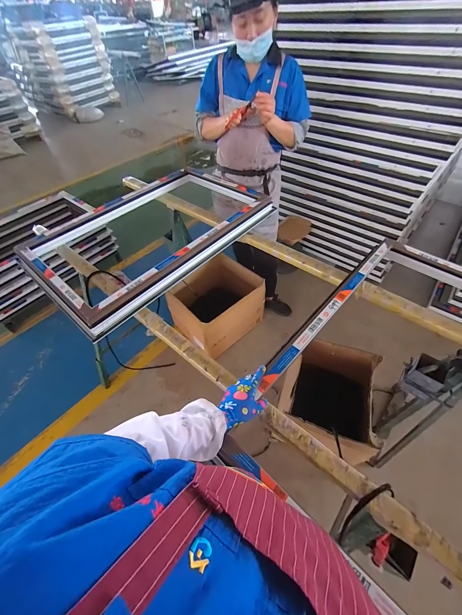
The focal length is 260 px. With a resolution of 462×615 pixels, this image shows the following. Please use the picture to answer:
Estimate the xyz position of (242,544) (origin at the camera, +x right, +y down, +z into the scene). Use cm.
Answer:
(0.9, 19.1, 20.8)

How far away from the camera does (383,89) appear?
1353 millimetres

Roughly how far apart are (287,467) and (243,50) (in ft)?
6.278

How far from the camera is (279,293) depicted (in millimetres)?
1968

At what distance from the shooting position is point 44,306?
2.072 m

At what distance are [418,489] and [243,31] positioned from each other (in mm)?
2128

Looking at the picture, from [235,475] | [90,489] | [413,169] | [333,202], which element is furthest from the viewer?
[333,202]

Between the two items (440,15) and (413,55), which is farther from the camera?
(413,55)

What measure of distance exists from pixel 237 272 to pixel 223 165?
1.981 ft

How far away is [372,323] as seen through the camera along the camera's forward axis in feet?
5.979

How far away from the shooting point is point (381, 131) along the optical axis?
1.509 meters

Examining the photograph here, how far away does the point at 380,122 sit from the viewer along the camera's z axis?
148.0 cm

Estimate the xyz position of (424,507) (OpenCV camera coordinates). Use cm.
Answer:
(91.6, 95.1, 122.5)

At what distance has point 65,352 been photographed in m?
1.850

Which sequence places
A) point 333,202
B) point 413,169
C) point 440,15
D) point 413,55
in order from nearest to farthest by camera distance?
point 440,15 → point 413,55 → point 413,169 → point 333,202

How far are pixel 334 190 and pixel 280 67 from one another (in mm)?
938

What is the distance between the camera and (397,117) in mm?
1424

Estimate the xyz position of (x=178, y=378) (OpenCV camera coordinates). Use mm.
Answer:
(-333, 450, 1629)

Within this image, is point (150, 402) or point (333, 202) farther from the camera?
point (333, 202)

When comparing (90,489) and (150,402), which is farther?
(150,402)

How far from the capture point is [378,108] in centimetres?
143.4

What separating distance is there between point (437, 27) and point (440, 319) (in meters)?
1.283

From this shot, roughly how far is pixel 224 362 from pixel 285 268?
812 millimetres
